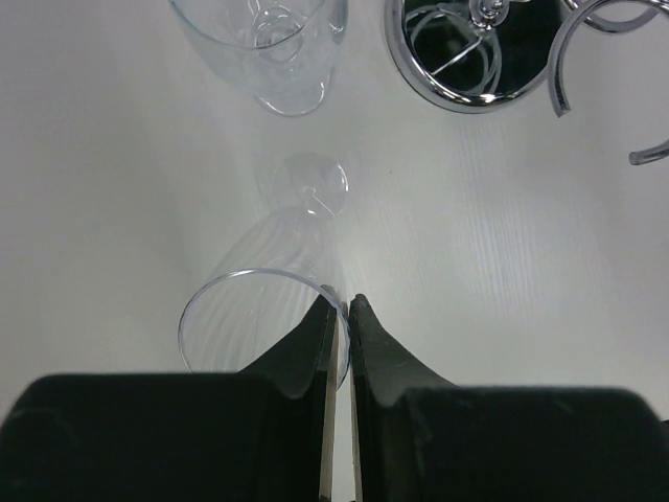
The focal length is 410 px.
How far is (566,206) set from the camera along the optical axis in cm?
35.7

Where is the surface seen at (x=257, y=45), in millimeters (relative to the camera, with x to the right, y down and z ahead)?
(-65, -163, 322)

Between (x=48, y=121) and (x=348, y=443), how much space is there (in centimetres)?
39.3

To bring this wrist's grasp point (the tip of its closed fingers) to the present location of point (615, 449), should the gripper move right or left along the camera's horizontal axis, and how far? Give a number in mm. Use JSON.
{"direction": "right", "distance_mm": 19}

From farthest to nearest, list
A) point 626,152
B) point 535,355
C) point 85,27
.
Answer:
point 535,355
point 626,152
point 85,27

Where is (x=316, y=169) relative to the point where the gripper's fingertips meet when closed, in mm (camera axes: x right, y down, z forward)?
(-21, -88, 195)

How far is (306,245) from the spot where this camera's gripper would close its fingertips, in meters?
0.210

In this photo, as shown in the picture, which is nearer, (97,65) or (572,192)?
(97,65)

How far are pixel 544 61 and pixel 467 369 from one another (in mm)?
275

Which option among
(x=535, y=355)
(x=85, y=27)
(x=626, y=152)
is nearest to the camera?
(x=85, y=27)

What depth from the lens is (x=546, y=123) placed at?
34.1cm

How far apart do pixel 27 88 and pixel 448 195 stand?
35.5 centimetres

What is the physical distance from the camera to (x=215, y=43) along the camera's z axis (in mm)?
320

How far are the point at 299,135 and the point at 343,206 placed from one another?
0.228ft

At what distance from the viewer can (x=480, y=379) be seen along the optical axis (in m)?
0.392

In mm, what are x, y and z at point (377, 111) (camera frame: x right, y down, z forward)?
(31, -115, 336)

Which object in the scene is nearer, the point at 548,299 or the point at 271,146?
the point at 271,146

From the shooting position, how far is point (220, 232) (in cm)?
35.3

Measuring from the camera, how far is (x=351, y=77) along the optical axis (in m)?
0.329

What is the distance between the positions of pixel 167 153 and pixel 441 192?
9.18 inches

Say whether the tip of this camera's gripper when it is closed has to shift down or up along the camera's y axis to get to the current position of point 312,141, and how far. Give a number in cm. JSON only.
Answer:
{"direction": "up", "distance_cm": 11.0}

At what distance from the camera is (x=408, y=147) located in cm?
34.3

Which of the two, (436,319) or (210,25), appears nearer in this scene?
(210,25)

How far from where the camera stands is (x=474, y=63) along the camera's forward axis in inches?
12.43

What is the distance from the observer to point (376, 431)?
0.048 m

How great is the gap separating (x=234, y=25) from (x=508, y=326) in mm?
351

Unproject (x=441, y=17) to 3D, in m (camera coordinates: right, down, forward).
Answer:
(0.077, -0.178, 0.307)
